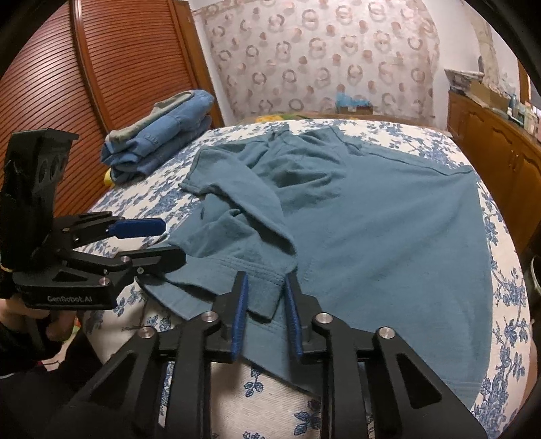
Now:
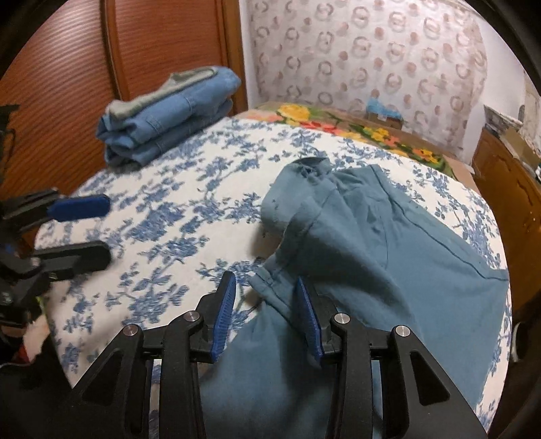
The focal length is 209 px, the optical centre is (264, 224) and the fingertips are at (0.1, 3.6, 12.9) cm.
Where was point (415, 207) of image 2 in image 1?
[370, 145]
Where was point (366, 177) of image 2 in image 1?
[326, 134]
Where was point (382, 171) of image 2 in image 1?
[340, 130]
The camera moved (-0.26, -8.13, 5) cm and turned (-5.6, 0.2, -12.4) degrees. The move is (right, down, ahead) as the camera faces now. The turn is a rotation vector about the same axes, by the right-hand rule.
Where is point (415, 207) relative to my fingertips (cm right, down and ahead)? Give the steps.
In image 1: (370, 145)
Lens distortion: too large to triangulate
Depth: about 19.2 cm
Right of the camera: about 17.2 cm
Down from the camera: about -1.9 cm
From the fingertips = (right, down, depth) - fingertips = (17.2, -1.9, 19.2) - (0.1, 3.6, 12.9) = (17.1, -5.5, 6.3) cm
Between the fingers? no
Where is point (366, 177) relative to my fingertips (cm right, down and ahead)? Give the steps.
In image 1: (326, 134)
Lens distortion: too large to triangulate
Depth: about 21.8 cm
Right of the camera: about 11.8 cm
Down from the camera: about -5.4 cm
From the fingertips = (right, down, depth) - fingertips = (11.8, -5.4, 21.8) - (0.1, 3.6, 12.9) = (11.7, -9.0, 8.9) cm
Between the fingers? no
